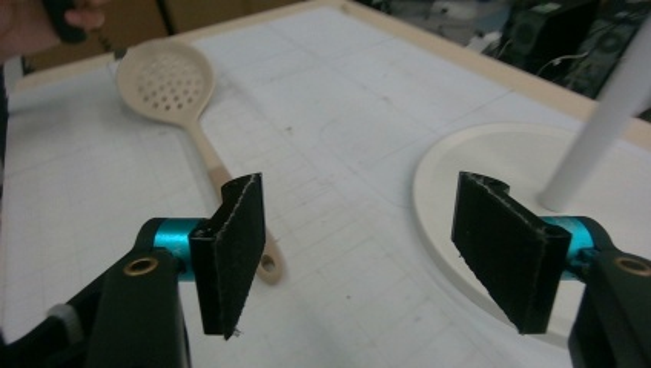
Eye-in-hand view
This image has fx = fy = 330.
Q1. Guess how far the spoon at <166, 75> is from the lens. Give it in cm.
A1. 38.8cm

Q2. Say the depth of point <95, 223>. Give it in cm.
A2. 27.1cm

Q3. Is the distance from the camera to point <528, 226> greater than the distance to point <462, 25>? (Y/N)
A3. N

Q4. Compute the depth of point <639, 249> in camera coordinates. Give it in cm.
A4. 21.7cm

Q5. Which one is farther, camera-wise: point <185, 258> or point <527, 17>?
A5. point <527, 17>

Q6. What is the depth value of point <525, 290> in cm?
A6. 7.3cm

